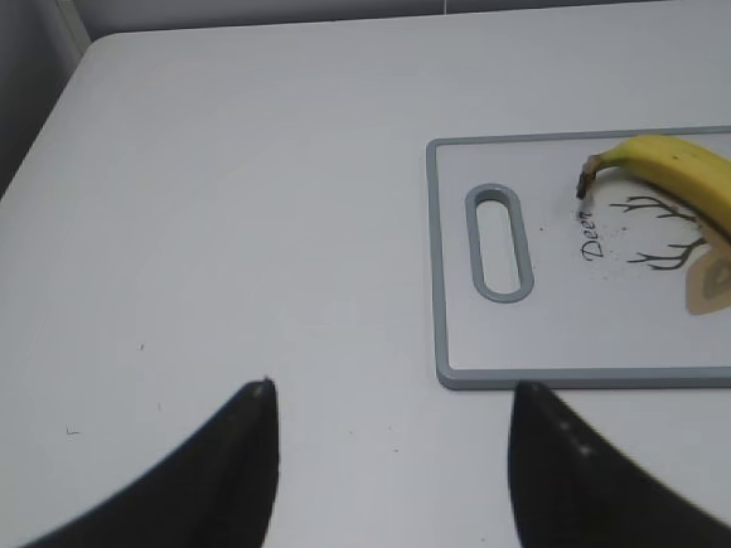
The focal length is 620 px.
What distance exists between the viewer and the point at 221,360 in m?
0.401

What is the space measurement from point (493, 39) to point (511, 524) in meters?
0.464

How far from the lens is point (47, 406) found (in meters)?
0.392

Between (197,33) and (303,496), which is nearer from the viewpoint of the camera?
(303,496)

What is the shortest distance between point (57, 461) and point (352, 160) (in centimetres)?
30.0

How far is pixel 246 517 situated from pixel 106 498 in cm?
29.5

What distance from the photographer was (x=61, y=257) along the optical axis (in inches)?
18.58

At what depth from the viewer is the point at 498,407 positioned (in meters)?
0.363

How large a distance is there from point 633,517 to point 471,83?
0.537m

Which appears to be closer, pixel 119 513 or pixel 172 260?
pixel 119 513

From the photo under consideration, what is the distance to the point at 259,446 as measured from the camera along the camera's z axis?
10.5cm

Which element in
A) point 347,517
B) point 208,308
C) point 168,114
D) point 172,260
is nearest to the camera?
point 347,517

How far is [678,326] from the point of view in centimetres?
38.1

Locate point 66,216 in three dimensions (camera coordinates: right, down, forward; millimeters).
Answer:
(-238, -46, 501)

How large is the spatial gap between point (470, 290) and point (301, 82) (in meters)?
0.294

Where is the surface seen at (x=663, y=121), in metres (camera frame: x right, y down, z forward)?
(0.247, -0.127, 0.508)

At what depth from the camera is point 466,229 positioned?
0.446 metres

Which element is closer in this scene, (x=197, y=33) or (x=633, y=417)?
(x=633, y=417)

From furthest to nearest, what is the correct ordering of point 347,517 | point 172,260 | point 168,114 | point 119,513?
point 168,114, point 172,260, point 347,517, point 119,513

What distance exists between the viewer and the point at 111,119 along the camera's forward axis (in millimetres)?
579

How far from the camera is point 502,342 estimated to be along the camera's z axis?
1.261 ft

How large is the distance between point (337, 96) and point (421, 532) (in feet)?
1.284

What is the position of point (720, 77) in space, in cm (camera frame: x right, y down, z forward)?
(31.2, -17.3, 53.8)
